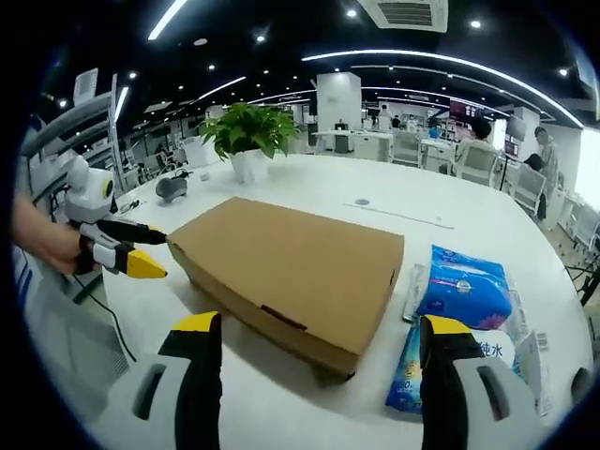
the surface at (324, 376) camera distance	16.4 cm
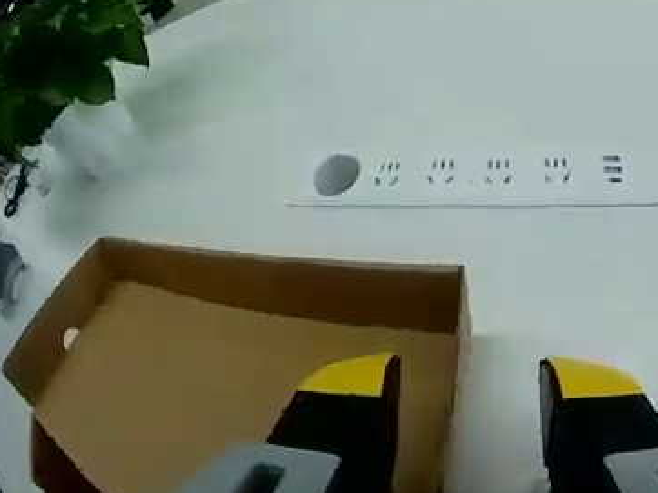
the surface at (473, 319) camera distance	20.8 cm
